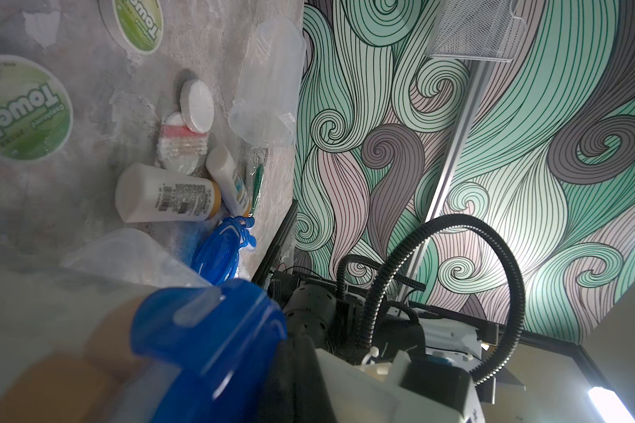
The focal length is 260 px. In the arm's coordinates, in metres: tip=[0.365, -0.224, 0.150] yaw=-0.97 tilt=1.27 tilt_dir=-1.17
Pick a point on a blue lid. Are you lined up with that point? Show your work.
Blue lid: pixel (215, 259)
Where the gripper would land, going straight down: (6, 247)
Error right in the image ≈ 0.121 m
Error up in the image ≈ -0.141 m
Image right, in the arm's axes = (cos(yaw), sin(yaw)) = (cos(-0.97), sin(-0.97)) = (0.565, -0.825)
Image up, in the arm's axes = (-sin(yaw), cos(yaw)) = (0.825, 0.565)
Move = error right × image right + error up × image up = 0.121 × (0.565, -0.825) + (-0.141) × (0.825, 0.565) = (-0.048, -0.179) m
New position = tip + move = (0.365, -0.224) + (-0.048, -0.179) = (0.317, -0.403) m
Length of the move = √((-0.048)² + (-0.179)²) = 0.185 m
Lined up (within 0.02 m)? 0.185 ≥ 0.02, so no
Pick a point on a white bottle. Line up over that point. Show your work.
White bottle: pixel (158, 194)
Where the gripper would land, going straight down: (6, 247)
Error right in the image ≈ 0.075 m
Error up in the image ≈ -0.018 m, after correcting for the viewing angle (in raw pixels, the point is above the landing spot)
Image right, in the arm's axes = (cos(yaw), sin(yaw)) = (cos(-0.97), sin(-0.97)) = (0.565, -0.825)
Image up, in the arm's axes = (-sin(yaw), cos(yaw)) = (0.825, 0.565)
Move = error right × image right + error up × image up = 0.075 × (0.565, -0.825) + (-0.018) × (0.825, 0.565) = (0.028, -0.072) m
New position = tip + move = (0.365, -0.224) + (0.028, -0.072) = (0.393, -0.296) m
Length of the move = √(0.028² + (-0.072)²) = 0.077 m
Lined up already (within 0.02 m)? 0.077 ≥ 0.02, so no
